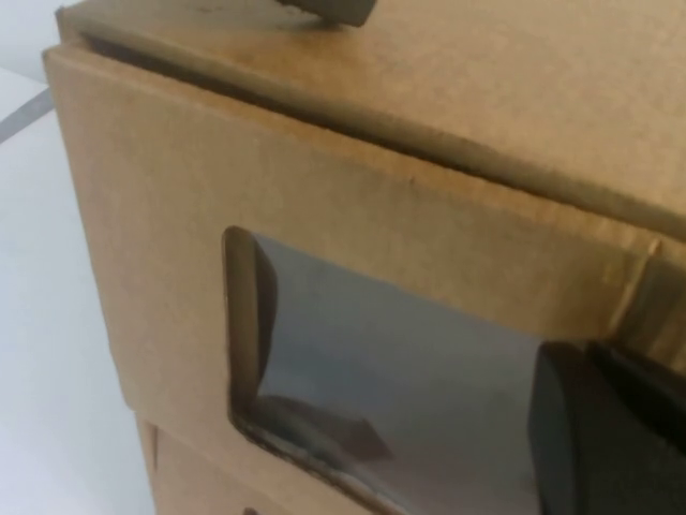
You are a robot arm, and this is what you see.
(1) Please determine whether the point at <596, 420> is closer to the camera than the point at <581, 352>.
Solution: yep
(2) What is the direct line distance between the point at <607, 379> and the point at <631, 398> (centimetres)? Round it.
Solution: 1
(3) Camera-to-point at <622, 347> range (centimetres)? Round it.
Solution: 11
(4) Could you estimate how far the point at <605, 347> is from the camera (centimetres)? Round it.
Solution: 11
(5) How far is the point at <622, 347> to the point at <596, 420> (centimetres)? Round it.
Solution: 4
